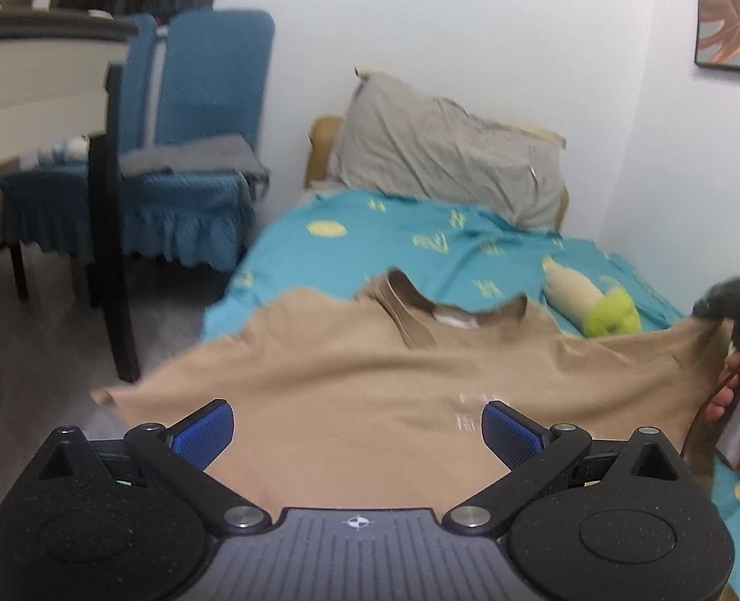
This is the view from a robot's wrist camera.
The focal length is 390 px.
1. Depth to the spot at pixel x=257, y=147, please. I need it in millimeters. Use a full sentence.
In camera coordinates, the spot at pixel x=257, y=147 has a depth of 1165 millimeters.
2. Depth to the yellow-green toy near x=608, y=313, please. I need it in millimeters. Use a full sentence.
In camera coordinates, the yellow-green toy near x=608, y=313 has a depth of 514 millimeters.
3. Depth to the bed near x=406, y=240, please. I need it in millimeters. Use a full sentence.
In camera coordinates, the bed near x=406, y=240 has a depth of 707 millimeters.
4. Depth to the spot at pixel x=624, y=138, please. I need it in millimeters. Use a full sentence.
In camera coordinates, the spot at pixel x=624, y=138 has a depth of 1114 millimeters.
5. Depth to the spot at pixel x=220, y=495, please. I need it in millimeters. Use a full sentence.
In camera coordinates, the spot at pixel x=220, y=495 has a depth of 64 millimeters.
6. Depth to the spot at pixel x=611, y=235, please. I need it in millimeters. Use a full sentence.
In camera coordinates, the spot at pixel x=611, y=235 has a depth of 1234 millimeters.
